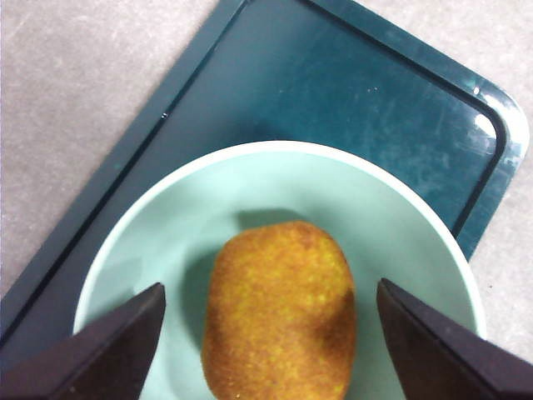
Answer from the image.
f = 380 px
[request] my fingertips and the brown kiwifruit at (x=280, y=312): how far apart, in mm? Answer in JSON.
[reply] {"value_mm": 7}
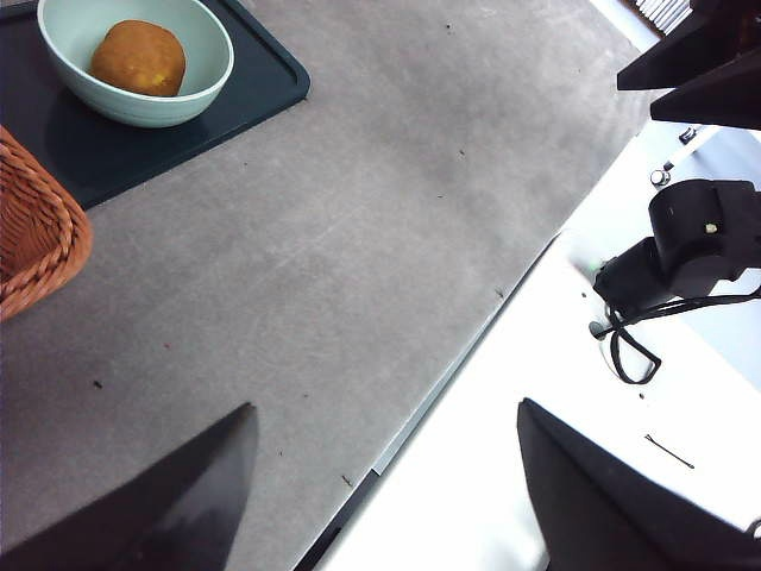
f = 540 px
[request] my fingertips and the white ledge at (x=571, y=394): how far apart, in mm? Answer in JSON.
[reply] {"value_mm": 378}
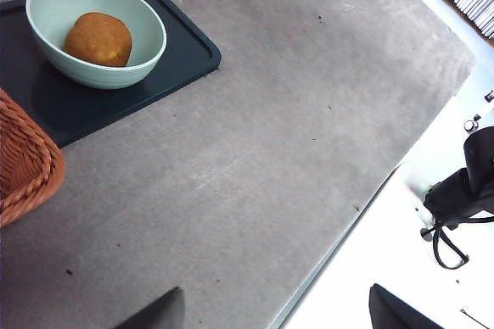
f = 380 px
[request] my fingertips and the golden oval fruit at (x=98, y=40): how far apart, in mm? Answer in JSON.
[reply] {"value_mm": 346}
